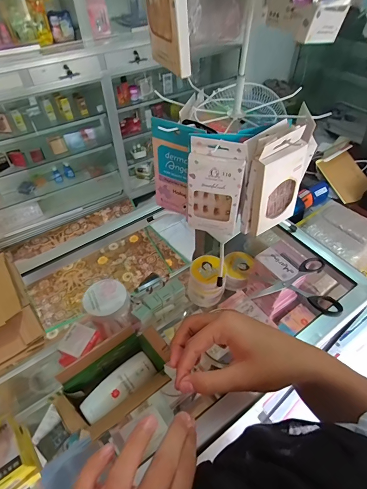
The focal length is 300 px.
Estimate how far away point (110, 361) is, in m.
0.33
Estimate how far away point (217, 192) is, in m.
0.40
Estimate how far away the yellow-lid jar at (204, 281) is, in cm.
71.4
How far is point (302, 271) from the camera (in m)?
0.48
